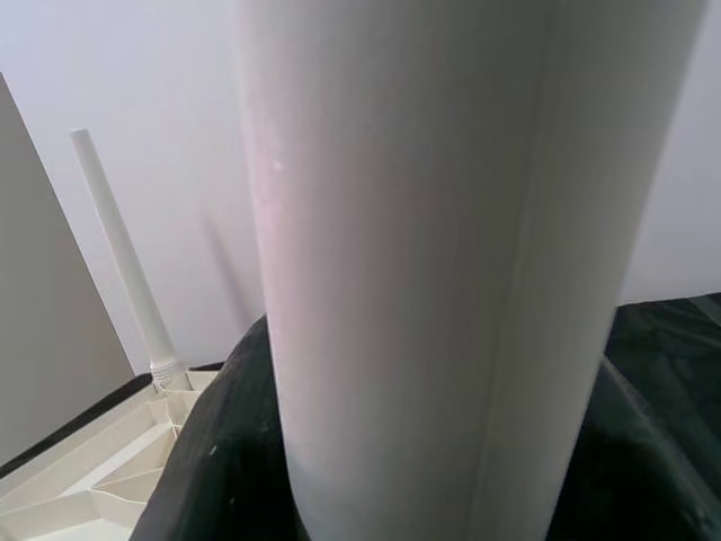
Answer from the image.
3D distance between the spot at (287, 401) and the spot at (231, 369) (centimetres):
1.2
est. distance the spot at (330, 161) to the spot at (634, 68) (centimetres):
3.4
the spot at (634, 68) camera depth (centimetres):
4.8
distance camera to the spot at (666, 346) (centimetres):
47.5
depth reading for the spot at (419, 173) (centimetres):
5.0
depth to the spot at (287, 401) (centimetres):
6.0
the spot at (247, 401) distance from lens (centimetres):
6.2
